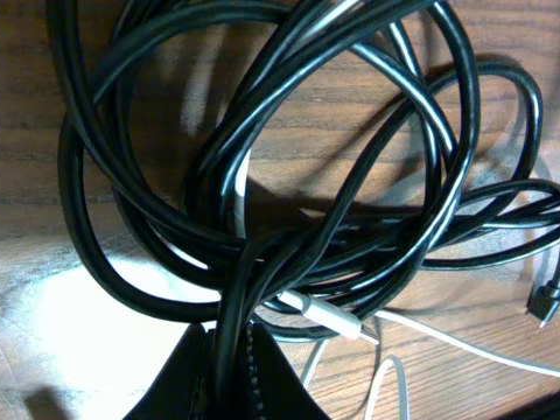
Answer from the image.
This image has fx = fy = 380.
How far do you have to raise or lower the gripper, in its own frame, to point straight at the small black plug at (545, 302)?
0.059 metres down
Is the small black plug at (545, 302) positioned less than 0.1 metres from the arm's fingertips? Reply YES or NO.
NO
